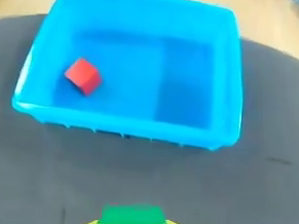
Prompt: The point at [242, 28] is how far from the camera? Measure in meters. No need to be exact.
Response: 1.25 m

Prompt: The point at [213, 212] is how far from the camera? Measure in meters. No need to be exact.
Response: 0.23 m

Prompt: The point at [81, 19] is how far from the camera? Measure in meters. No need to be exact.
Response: 0.28 m

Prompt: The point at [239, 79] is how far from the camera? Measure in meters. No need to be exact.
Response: 0.20 m

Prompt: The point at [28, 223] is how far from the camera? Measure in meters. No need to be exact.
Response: 0.21 m

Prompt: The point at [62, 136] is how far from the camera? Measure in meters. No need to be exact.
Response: 0.25 m

